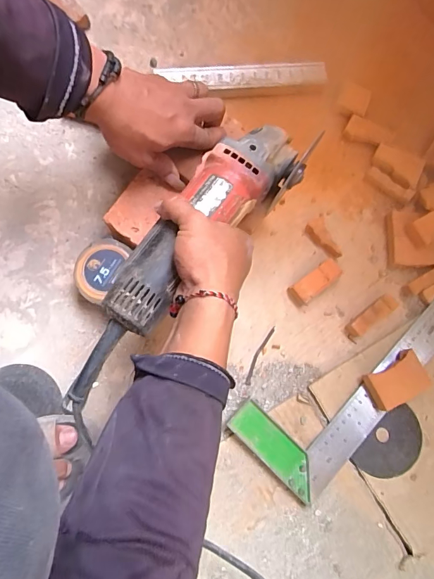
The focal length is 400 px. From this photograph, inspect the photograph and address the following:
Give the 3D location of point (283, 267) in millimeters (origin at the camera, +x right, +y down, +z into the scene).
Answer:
(81, -26, 478)

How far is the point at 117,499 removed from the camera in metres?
0.22

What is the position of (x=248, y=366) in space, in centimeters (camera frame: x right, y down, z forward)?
(3.6, 8.8, 45.4)

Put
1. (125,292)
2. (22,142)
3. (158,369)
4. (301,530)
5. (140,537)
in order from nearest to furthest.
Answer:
(140,537), (158,369), (125,292), (301,530), (22,142)

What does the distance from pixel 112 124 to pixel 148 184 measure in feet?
0.32

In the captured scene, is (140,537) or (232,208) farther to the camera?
(232,208)

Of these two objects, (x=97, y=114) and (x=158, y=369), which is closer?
(x=158, y=369)

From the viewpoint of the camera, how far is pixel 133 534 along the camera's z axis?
0.681 feet

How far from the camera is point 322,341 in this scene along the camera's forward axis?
0.46 meters

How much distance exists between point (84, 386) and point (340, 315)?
29.7cm

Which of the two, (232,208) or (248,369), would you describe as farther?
(248,369)

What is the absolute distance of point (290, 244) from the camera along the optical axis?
485mm

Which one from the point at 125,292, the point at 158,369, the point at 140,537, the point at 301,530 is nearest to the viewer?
the point at 140,537

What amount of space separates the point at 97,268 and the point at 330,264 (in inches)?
10.45

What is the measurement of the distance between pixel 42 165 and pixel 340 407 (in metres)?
0.46

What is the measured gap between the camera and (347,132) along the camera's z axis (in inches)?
19.72

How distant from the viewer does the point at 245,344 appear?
1.497 feet

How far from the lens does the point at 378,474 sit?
0.43m

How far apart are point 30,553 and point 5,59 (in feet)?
0.98

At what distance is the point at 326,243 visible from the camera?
18.71 inches

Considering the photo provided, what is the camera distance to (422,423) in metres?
0.44

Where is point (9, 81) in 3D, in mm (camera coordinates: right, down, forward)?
(-153, -153, 291)

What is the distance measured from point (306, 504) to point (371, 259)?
0.937ft
